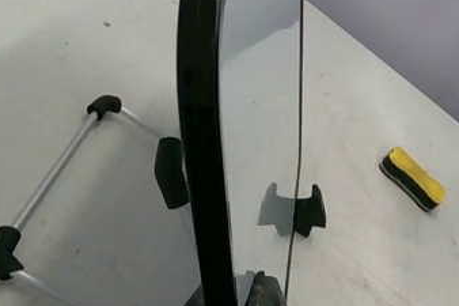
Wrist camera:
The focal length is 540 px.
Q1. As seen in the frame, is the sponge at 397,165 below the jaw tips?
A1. no

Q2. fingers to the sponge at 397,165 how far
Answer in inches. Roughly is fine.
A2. 16

